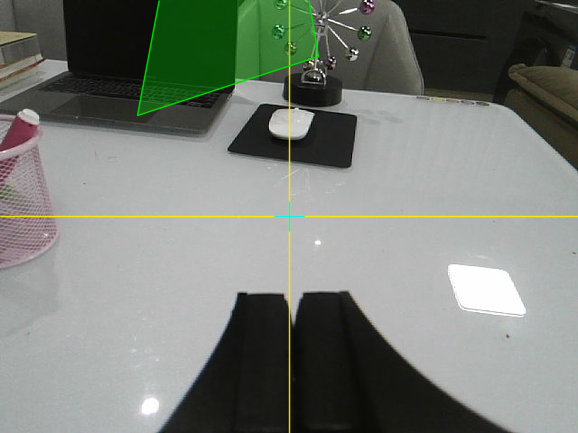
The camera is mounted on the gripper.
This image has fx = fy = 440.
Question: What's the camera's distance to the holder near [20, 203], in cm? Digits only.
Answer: 35.0

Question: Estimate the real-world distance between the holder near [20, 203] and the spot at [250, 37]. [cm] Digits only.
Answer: 74.1

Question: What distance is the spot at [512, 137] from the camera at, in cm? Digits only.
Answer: 70.3

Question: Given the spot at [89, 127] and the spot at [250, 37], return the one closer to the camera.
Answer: spot at [89, 127]

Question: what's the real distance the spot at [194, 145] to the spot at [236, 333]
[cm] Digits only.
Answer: 51.7

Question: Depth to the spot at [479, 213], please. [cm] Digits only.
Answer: 49.2

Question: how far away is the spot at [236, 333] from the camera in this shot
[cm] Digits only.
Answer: 9.8

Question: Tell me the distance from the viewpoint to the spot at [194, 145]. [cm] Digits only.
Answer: 59.1

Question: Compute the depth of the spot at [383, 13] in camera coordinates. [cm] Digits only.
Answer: 96.2

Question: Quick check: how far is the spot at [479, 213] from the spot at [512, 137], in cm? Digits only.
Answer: 27.9

